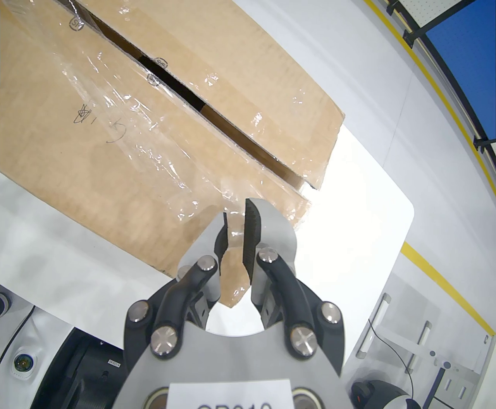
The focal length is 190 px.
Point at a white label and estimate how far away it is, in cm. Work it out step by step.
Position in the image: (262, 394)
Edge pixels: (168, 394), (291, 394)
Apparent size = 291 - 168 = 123 px
Physical size ≈ 3.3 cm
Distance = focal length * physical size / apparent size = 190 * 3.3 / 123 = 5.1 cm
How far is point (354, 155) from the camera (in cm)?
44.1
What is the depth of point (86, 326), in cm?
26.4
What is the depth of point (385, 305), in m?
1.214
